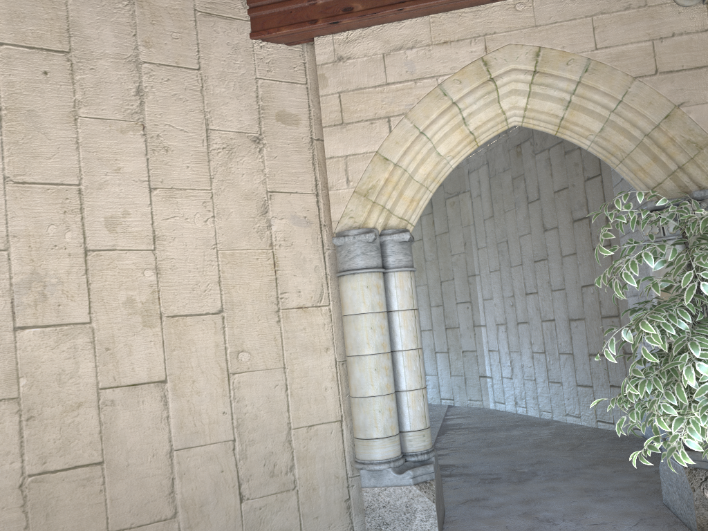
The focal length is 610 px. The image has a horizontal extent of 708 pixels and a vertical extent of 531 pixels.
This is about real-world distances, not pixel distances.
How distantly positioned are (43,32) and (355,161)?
1.70 metres

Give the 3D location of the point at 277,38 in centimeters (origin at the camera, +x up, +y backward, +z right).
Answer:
(149, -357, -45)

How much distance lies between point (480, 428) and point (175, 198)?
4.63 meters

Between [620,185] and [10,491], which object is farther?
[620,185]

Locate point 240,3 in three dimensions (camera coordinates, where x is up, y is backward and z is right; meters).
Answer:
(1.68, -3.54, -0.66)

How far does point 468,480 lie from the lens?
458 centimetres

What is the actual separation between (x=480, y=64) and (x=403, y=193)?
32.4 inches

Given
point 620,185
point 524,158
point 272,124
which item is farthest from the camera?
point 524,158

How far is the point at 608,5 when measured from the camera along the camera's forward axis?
3295 mm

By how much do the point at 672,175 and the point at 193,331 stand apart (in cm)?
269

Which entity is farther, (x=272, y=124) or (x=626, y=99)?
(x=272, y=124)

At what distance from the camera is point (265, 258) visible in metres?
3.46

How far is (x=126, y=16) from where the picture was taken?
10.5ft

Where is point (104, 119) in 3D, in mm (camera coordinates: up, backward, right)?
(879, -3093, -1259)

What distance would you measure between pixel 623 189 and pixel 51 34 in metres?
4.47

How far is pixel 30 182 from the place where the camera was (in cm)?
289

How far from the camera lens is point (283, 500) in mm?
3367

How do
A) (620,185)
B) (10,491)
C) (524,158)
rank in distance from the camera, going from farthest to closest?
(524,158), (620,185), (10,491)

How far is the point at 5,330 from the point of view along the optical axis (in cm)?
278

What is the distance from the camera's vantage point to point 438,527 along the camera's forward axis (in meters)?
3.30

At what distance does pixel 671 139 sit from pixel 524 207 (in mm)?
3832

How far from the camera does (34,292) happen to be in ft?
9.37
